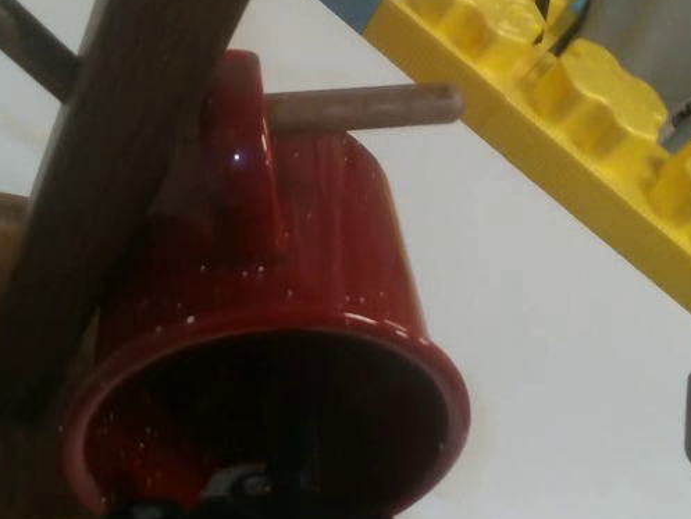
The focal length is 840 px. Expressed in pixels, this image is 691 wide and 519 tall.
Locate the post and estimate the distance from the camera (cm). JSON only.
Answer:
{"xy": [123, 159], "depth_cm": 18.3}

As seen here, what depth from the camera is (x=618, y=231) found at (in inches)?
31.54

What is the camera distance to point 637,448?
0.419 metres

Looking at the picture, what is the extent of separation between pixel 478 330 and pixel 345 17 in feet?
1.625

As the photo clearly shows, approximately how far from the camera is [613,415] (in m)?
0.427

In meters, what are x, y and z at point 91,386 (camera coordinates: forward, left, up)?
(0.185, 0.056, -0.028)

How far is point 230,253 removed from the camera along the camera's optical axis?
19.0cm

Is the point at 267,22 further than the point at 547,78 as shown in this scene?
No

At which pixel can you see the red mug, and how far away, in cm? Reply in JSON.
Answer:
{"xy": [305, 312], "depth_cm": 18.2}

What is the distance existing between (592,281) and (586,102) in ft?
1.114

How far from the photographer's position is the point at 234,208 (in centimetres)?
18.3

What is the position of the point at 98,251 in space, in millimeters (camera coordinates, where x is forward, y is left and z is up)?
(204, 60, 2)

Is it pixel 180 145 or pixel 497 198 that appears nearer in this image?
pixel 180 145

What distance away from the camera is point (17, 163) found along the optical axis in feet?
1.111

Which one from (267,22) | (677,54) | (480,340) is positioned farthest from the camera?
(677,54)

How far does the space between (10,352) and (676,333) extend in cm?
39.8

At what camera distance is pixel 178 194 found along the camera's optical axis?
0.659 ft

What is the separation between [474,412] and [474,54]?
0.509 m

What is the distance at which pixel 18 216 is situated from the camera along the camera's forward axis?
1.011 ft
